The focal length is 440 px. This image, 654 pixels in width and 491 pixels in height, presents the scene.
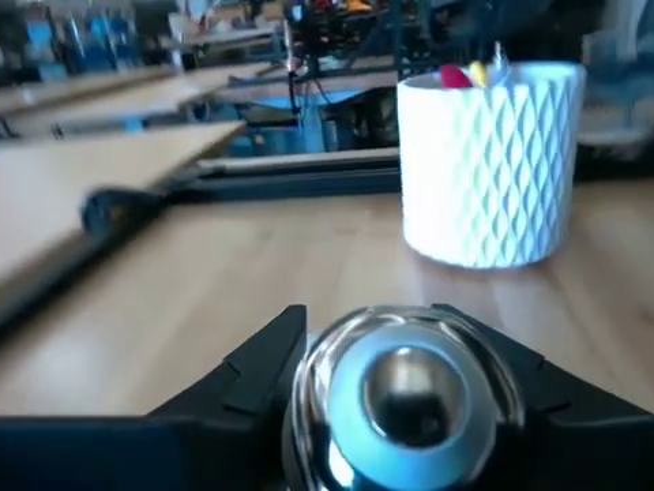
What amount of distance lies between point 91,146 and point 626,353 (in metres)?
1.157

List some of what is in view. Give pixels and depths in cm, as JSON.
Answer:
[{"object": "white cup", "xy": [491, 164], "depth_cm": 27.1}]

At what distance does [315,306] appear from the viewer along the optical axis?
0.294 meters

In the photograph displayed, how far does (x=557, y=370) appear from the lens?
2.76 inches

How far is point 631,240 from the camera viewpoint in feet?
1.028

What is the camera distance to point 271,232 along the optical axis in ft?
1.362

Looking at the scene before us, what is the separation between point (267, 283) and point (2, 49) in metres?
4.385

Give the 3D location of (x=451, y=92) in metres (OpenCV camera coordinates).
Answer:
(0.074, -0.091, 0.262)

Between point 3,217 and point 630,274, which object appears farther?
point 3,217

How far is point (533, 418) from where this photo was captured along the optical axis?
60mm

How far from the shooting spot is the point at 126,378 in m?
0.253

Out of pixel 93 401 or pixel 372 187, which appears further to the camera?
pixel 372 187

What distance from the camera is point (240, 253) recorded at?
0.384 meters

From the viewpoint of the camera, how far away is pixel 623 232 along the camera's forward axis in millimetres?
325

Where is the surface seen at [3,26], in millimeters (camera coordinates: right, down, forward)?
(-2551, -1725, 3505)

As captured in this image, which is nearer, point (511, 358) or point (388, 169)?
point (511, 358)

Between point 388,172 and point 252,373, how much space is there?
417 mm

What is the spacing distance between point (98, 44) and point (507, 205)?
14.366 feet
